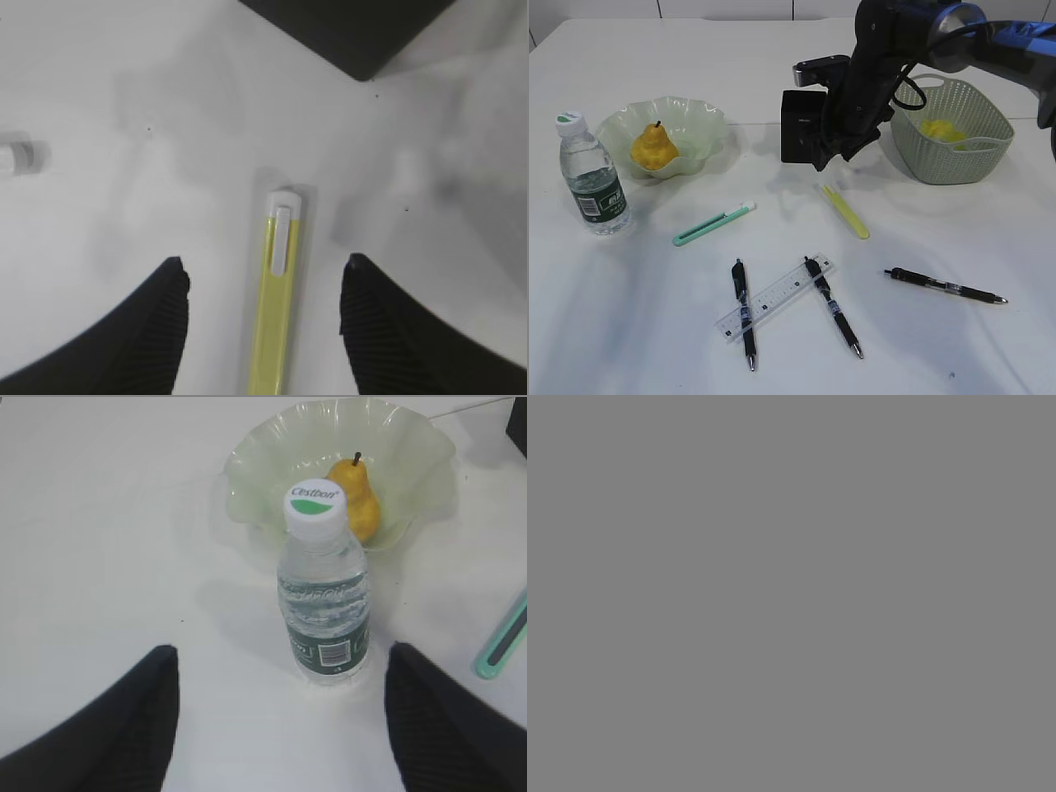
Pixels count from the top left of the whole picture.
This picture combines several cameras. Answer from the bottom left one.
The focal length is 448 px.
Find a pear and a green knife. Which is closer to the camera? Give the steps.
Pear: pixel (358, 504), depth ≈ 38.7 cm
Green knife: pixel (518, 626), depth ≈ 35.0 cm
Compare the depths: 35.0 < 38.7
Answer: green knife
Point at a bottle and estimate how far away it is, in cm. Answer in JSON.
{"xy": [325, 600], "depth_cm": 26.0}
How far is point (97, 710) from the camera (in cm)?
8.5
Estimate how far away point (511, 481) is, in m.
0.453
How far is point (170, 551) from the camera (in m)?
0.465
